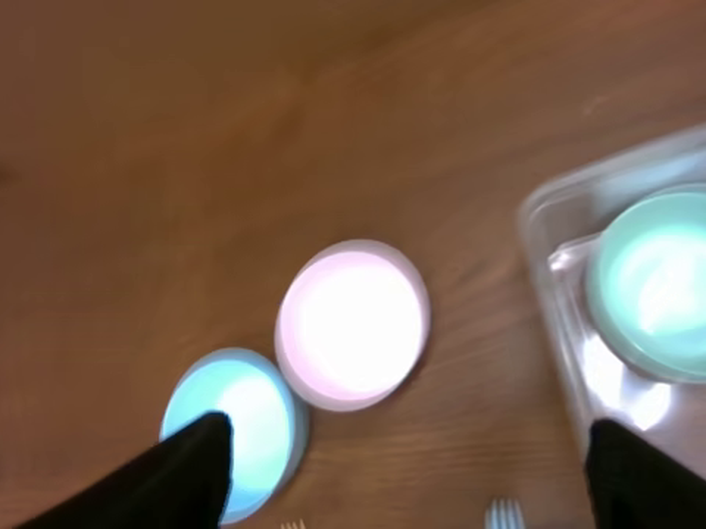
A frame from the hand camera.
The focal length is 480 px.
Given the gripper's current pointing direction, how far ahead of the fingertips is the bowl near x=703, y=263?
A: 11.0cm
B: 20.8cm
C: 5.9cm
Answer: B: 20.8cm
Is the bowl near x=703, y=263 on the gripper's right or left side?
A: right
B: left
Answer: A: right
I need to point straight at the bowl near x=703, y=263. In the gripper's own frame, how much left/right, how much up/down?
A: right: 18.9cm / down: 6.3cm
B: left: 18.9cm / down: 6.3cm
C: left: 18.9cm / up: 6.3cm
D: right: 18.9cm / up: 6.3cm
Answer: A: right: 18.9cm / down: 6.3cm
